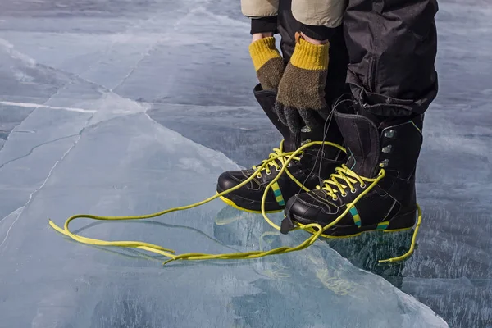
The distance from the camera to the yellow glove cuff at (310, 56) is 2.23 metres.
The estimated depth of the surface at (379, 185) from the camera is 2.27 metres.
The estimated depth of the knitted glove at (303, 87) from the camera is 2.26 metres.
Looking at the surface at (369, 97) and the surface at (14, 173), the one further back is the surface at (14, 173).
